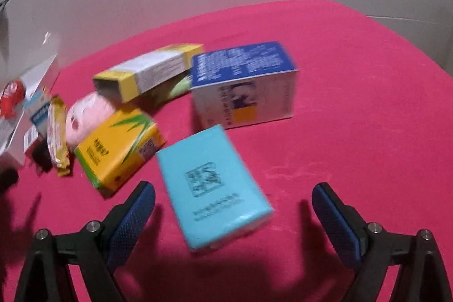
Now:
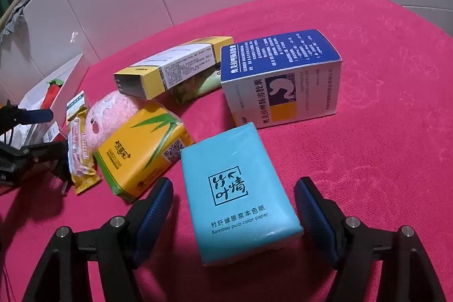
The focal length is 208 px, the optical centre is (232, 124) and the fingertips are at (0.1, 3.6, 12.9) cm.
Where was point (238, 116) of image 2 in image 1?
[205, 118]
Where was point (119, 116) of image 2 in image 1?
[98, 115]
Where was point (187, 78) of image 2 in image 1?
[160, 83]
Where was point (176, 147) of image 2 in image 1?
[150, 145]
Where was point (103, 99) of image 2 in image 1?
[83, 99]
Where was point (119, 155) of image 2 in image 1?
[98, 152]
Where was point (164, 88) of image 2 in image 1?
[138, 92]
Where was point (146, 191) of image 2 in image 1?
[122, 187]
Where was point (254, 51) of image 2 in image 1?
[220, 60]
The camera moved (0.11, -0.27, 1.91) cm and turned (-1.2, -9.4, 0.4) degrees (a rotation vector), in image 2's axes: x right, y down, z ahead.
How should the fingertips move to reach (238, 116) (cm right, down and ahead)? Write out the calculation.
Same point in image 1: (205, 118)
Lens distortion: small
With the camera's turn undone = (205, 118) rotated by (1.2, 9.4, -0.4) degrees = (239, 114)
Parallax in y = 114 - 116 = -2 px, too small to triangulate
Depth ≈ 14.4 cm
Right of the camera = (x - centre x) × depth / focal length = (238 - 232) × 14.4 / 208 = 0.4 cm
Down from the camera = (y - centre y) × depth / focal length = (116 - 124) × 14.4 / 208 = -0.6 cm
From the fingertips = (right, down, depth) - fingertips = (0.4, -0.6, 14.4) - (0.1, 3.6, 12.9) = (0.3, -4.2, 1.5) cm
Between the fingers? no
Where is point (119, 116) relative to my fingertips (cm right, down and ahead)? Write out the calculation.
Same point in image 1: (98, 115)
Lens distortion: too large to triangulate
Depth ≈ 15.8 cm
Right of the camera ≈ -9.7 cm
Down from the camera ≈ -0.7 cm
From the fingertips = (right, down, depth) - fingertips = (-9.7, -0.7, 15.8) - (0.1, 3.6, 12.9) = (-9.8, -4.3, 2.9) cm
Between the fingers? no
